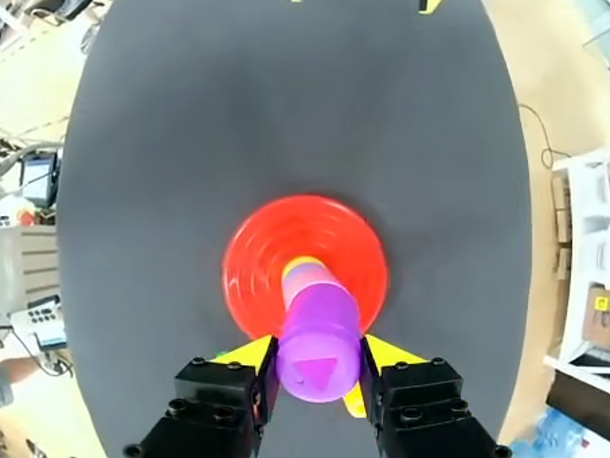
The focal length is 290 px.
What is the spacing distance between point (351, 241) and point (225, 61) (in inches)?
10.61

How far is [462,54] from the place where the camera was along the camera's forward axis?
1.019ft

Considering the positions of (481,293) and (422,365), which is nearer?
(422,365)

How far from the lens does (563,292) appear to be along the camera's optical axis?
1024 mm

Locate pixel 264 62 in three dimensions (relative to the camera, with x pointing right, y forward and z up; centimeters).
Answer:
(-5.4, 30.4, 20.4)

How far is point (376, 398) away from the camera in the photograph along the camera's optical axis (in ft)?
0.25

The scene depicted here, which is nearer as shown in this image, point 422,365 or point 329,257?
point 422,365

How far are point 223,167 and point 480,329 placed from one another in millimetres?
373

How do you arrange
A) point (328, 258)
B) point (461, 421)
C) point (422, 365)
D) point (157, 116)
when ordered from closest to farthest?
point (461, 421), point (422, 365), point (328, 258), point (157, 116)

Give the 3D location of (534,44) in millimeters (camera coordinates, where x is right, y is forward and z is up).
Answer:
(1392, 1047, 1191)

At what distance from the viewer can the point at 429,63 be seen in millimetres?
308

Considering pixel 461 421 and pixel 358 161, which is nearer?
pixel 461 421

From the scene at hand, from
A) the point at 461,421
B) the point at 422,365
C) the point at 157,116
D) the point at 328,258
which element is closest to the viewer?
the point at 461,421

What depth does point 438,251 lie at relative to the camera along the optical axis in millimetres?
303

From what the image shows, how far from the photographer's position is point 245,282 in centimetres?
27.5

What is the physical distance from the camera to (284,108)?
0.995ft

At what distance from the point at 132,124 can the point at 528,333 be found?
1640mm

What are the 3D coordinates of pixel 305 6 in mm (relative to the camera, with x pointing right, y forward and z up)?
(-7, 307, 312)

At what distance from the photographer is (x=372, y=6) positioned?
1.013ft

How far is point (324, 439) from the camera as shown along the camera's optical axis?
0.29 meters

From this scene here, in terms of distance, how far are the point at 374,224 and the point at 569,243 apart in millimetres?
1458

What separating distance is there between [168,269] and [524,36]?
208.9 centimetres

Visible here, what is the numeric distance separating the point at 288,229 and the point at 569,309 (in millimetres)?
1587
